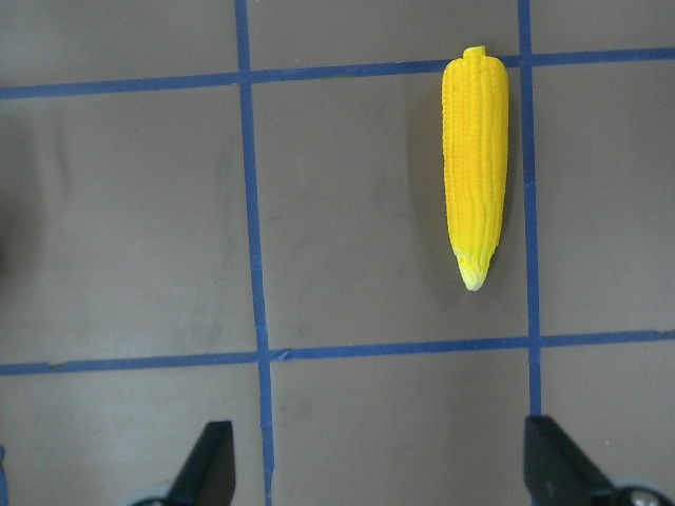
To grasp the corn near [475, 86], what opening width is needed?
Best guess: 1.8in.
Length of the corn near [475, 86]?
It's about 7.5in long.
Looking at this photo, what's the depth of the corn near [475, 86]?
It's about 14.5in away.
